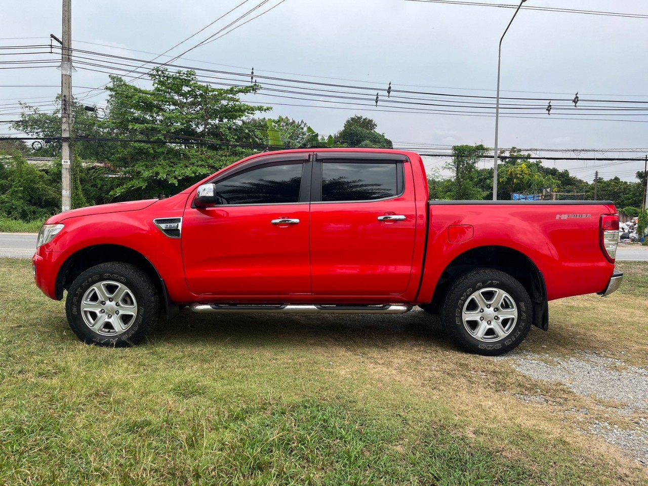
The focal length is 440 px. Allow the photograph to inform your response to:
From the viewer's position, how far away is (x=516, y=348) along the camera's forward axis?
165 inches

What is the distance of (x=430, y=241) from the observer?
3.90 meters

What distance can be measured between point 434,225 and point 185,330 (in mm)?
2730

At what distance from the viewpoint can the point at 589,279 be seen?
3900 millimetres

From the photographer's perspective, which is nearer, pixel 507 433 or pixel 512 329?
pixel 507 433

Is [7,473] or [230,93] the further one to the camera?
[230,93]

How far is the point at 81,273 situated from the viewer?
4059 mm

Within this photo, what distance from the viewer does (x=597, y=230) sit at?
3.87 m

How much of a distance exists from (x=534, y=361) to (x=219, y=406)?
8.91 ft

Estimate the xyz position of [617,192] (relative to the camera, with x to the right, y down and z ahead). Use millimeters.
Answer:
(36613, -6286, 55219)

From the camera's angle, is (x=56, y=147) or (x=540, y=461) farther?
(x=56, y=147)

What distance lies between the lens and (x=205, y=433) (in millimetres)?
2350

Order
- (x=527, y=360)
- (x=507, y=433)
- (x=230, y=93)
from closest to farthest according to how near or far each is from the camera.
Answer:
(x=507, y=433) → (x=527, y=360) → (x=230, y=93)

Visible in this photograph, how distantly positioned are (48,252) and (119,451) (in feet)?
8.35

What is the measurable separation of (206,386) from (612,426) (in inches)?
102

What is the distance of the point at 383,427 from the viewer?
2.52m

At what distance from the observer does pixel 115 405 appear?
2.68 metres

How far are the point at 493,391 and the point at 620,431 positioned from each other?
0.76 m

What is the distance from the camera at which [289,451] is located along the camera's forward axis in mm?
2248

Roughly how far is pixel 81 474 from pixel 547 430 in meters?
2.48

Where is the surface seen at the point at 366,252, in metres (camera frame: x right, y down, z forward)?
(0.37, 0.08, 3.89)

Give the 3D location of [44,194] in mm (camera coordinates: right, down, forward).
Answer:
(-15794, -2759, 24984)

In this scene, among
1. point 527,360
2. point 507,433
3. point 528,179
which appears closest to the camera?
point 507,433
